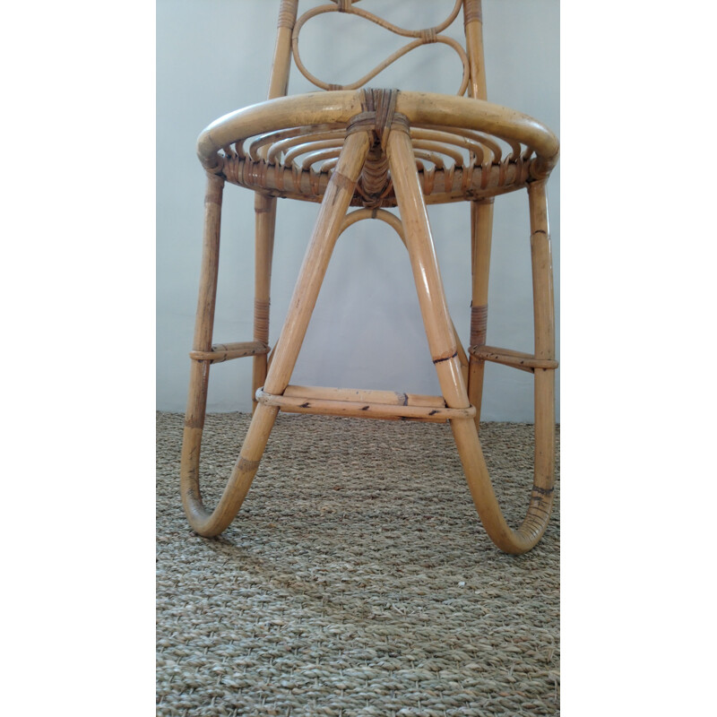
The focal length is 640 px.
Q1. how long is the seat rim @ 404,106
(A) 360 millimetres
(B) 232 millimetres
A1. (A) 360 millimetres

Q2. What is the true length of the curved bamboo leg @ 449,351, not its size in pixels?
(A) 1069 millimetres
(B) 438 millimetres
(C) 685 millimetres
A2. (B) 438 millimetres

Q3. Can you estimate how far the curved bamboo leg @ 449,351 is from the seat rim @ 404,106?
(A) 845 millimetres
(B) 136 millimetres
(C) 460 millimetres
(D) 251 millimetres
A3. (D) 251 millimetres

